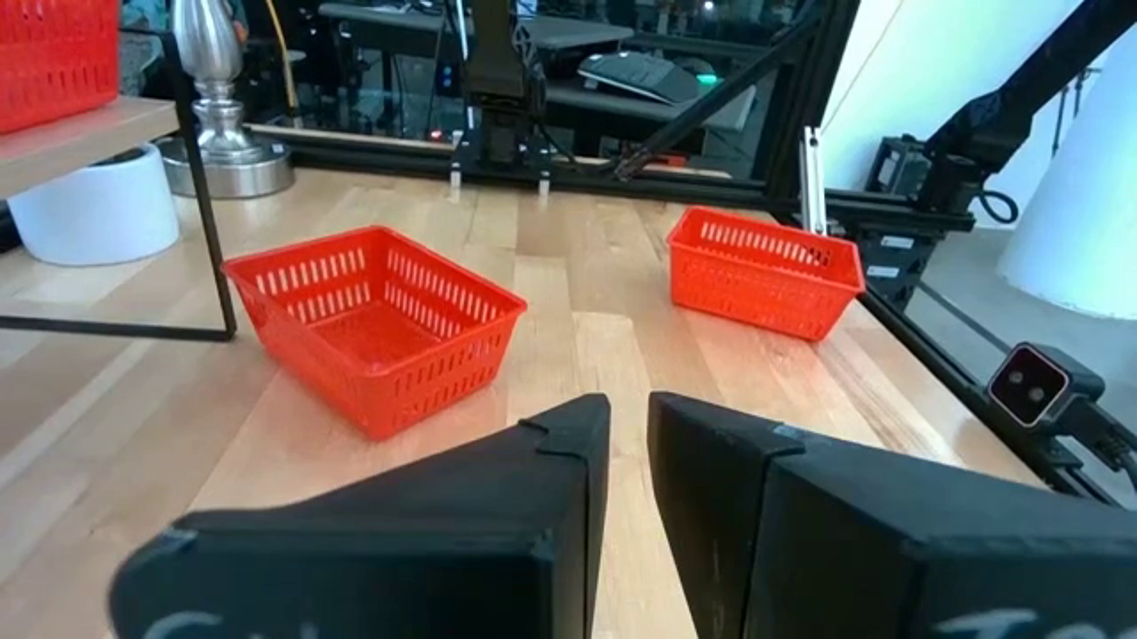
1. Tapping the red basket seen at (57, 32) on its left edge sends it which way, toward the centre or away from the centre of the image?
toward the centre
2. Of two statements, 'the orange basket seen at (384, 325) is left of the centre' and 'the orange basket seen at (384, 325) is right of the centre', which is true, the second or the first?
the first
